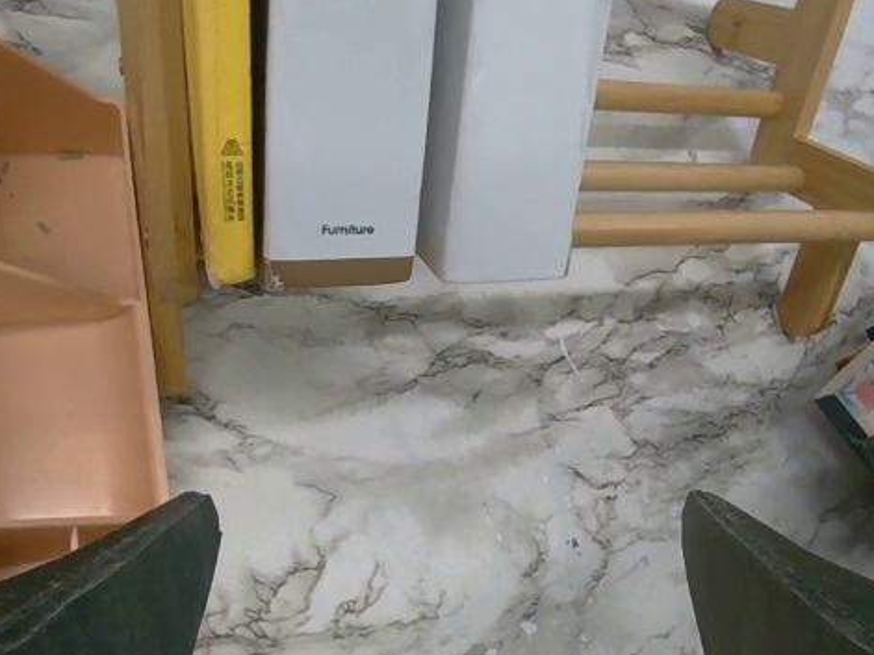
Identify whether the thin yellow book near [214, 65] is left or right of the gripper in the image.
To center on the thin yellow book near [214, 65], the arm must translate left.
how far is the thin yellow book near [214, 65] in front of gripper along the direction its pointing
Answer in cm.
The axial distance from the jaws to the thin yellow book near [214, 65] is 10.5 centimetres.
